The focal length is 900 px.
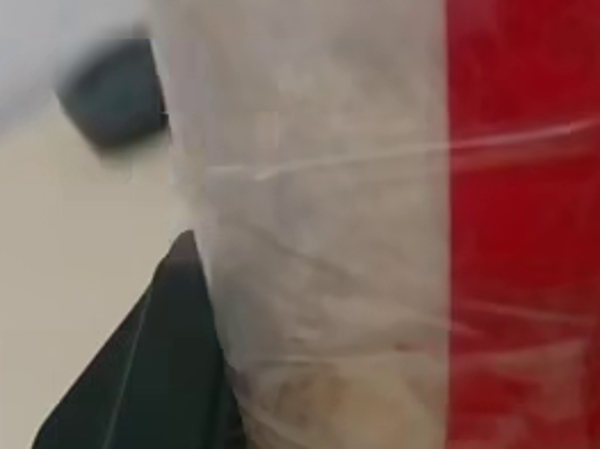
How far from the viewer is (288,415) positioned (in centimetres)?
6.6

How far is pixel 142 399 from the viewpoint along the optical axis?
6.3cm

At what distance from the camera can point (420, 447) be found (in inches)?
2.50

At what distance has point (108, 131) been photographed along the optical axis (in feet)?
1.510

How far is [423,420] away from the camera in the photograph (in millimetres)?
62

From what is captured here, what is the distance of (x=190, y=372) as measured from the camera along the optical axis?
6.4cm

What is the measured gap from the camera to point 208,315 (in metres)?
0.069

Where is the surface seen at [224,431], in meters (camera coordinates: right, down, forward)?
(-0.005, 0.014, 0.062)

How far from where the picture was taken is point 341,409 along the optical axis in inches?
2.51

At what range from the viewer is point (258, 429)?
68 mm
